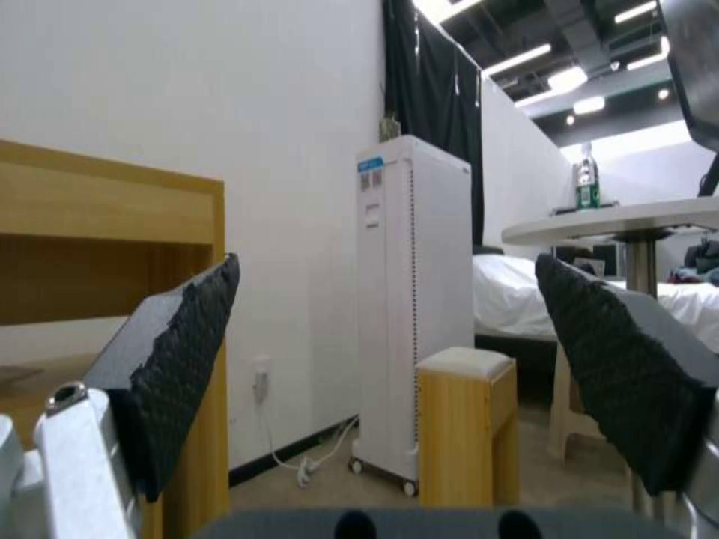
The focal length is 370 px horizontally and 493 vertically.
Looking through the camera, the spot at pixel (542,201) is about 5.16 metres away.
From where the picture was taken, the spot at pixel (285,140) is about 1.75 metres away.
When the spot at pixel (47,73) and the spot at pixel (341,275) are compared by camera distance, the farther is the spot at pixel (341,275).
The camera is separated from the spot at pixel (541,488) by 1.43 metres.
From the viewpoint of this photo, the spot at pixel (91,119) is 1.15 metres away.
